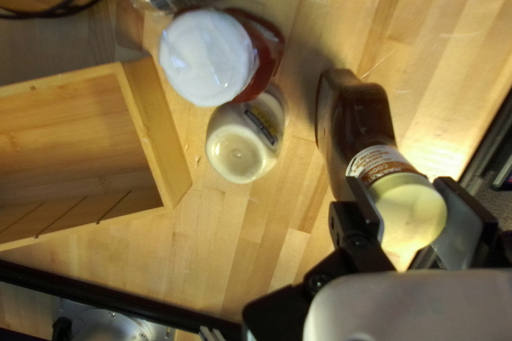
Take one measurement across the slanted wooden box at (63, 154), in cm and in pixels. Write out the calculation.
Physical size ≈ 14.7 cm
Edge pixels: (46, 77), (81, 230)
Size in pixels = √((81 − 46)² + (230 − 77)²) = 157 px
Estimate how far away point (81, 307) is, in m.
0.497
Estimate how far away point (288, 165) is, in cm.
37.0
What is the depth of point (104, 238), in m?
0.446
